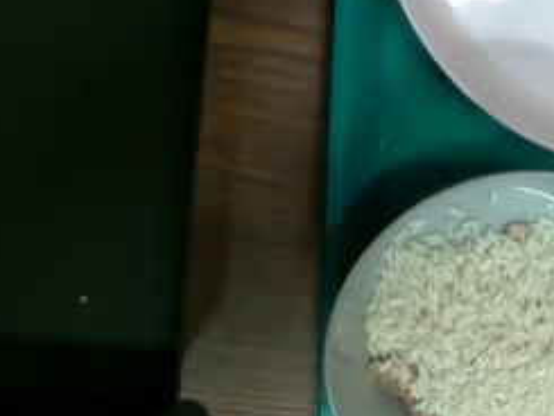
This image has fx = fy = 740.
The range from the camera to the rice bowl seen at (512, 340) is 24.3 cm.
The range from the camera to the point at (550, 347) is 24.2 cm.
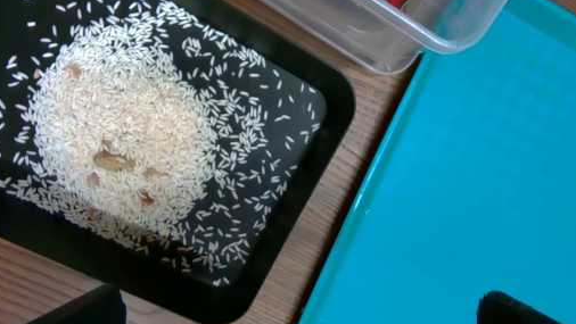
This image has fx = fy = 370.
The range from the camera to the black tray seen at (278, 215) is 27.2 cm.
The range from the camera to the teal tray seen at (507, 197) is 29.1 cm.
